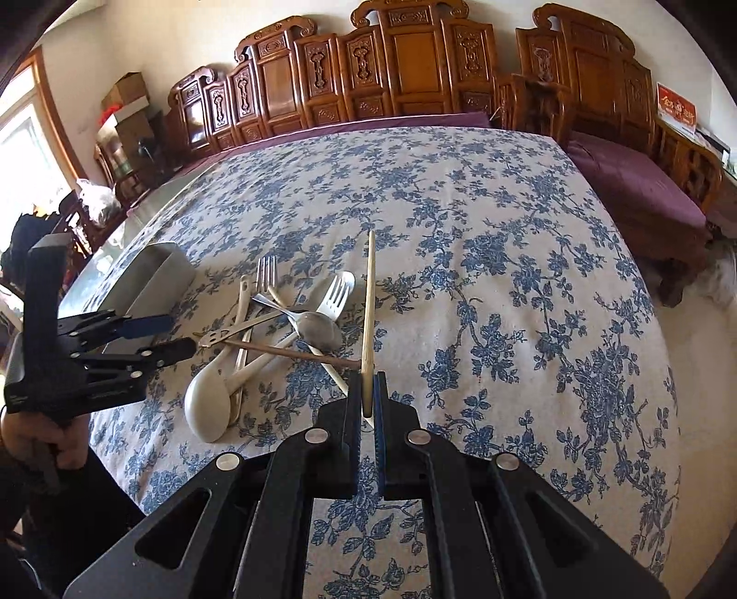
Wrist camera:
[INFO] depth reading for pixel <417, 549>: 12.5cm
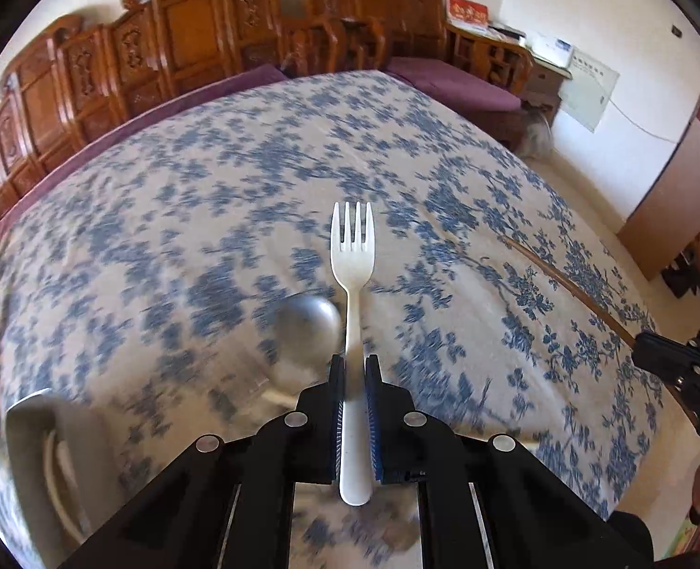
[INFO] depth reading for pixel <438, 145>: 33.6cm
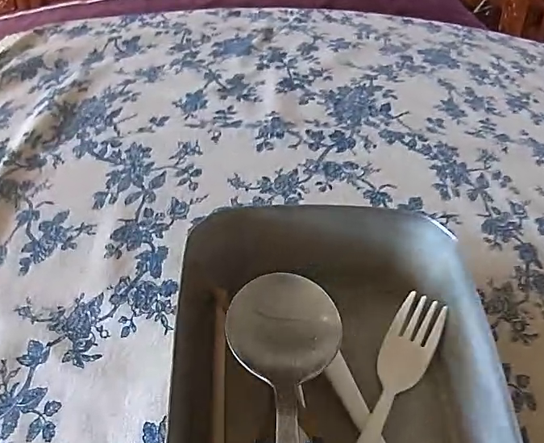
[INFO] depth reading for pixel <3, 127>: 40.6cm
